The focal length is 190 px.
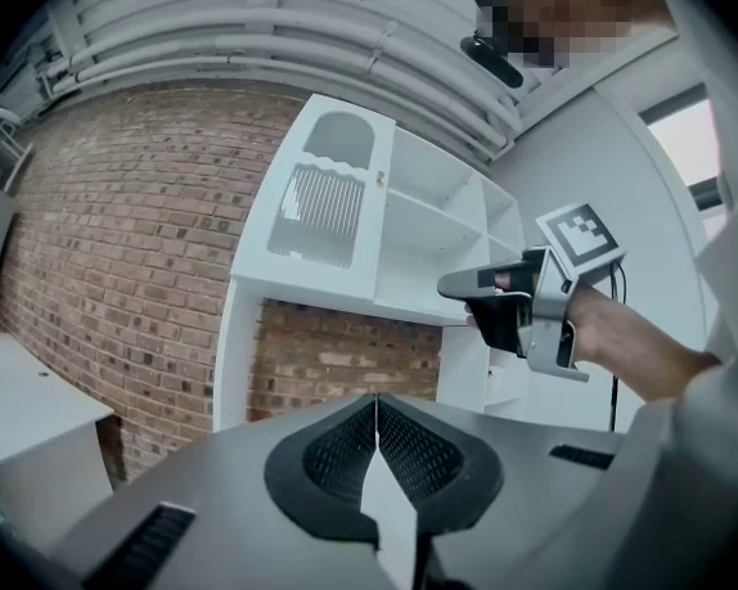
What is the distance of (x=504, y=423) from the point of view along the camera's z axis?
0.201 ft

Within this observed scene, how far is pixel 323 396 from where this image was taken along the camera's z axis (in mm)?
651

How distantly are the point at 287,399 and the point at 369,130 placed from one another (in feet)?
3.085

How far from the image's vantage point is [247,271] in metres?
0.343

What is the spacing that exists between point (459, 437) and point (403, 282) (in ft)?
2.342

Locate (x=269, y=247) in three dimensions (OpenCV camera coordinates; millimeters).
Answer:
(-203, -98, 368)

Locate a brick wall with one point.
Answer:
[107,271]

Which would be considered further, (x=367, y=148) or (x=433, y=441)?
(x=367, y=148)

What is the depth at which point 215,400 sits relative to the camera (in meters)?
0.293

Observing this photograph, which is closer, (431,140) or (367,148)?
(367,148)

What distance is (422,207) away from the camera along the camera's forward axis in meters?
0.553

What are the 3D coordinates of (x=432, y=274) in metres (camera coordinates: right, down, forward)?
(0.274, -0.090, 0.810)

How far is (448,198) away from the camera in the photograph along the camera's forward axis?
2.813 ft

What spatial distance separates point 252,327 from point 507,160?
2.006 meters

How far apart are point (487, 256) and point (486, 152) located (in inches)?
43.60

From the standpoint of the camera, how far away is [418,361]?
0.804 meters

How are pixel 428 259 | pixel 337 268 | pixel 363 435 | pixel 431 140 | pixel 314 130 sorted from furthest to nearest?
pixel 431 140 → pixel 428 259 → pixel 314 130 → pixel 337 268 → pixel 363 435

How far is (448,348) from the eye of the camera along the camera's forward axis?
2.333 ft
